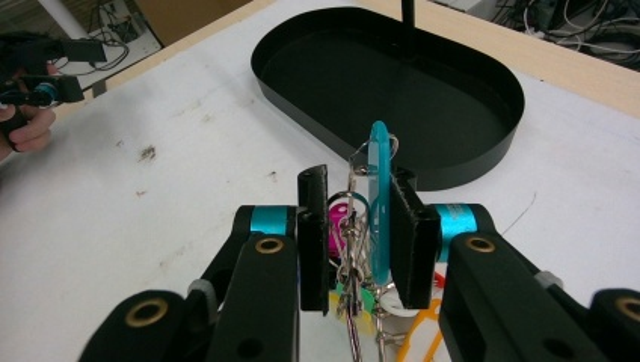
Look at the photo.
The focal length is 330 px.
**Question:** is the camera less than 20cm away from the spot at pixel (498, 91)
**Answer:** No.

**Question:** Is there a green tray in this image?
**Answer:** No.

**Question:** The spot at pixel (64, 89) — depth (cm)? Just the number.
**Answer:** 29.4

